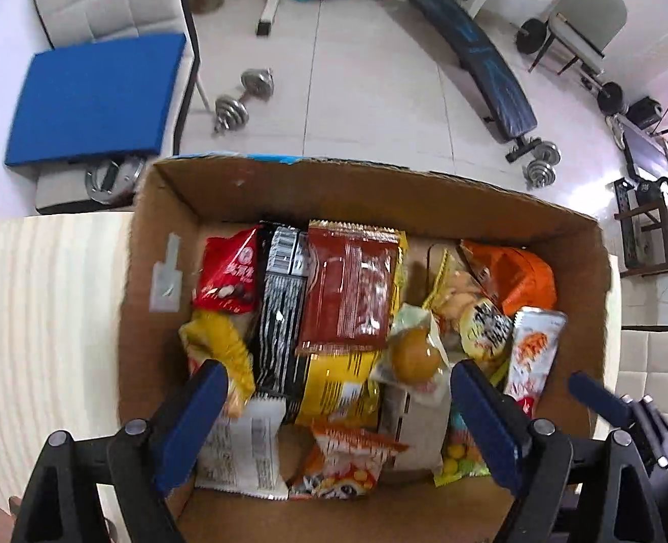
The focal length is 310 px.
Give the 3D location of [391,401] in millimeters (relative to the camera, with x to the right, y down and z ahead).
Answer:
(44, 101, 225)

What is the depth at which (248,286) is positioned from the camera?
0.680ft

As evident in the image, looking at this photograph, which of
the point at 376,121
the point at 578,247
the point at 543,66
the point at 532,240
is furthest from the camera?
the point at 543,66

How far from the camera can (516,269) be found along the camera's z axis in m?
0.212

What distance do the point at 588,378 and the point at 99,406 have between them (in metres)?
0.389

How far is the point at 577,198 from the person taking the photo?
1203mm

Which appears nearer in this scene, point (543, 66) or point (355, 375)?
point (355, 375)

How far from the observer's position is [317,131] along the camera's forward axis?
1.016 m

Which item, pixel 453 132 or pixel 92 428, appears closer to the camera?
pixel 92 428

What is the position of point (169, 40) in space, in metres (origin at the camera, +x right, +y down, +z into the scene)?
(-0.350, -0.488, 0.451)

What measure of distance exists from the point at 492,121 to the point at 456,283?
131.2 centimetres

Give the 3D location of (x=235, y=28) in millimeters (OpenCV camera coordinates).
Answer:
(-452, -1113, 1049)

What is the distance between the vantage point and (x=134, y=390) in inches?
5.36

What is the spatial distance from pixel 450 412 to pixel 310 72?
1.245 metres

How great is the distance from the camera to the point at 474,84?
1174mm

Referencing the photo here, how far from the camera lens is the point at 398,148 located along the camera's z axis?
105.2 centimetres

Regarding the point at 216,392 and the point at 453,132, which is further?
the point at 453,132

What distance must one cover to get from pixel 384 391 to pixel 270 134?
3.226 ft

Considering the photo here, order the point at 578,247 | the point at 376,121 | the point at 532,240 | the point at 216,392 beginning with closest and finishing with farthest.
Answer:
1. the point at 216,392
2. the point at 578,247
3. the point at 532,240
4. the point at 376,121

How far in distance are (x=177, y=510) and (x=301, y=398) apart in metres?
0.133

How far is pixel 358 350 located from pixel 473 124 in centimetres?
128.6

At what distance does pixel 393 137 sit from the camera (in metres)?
1.057

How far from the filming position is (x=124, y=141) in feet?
1.501
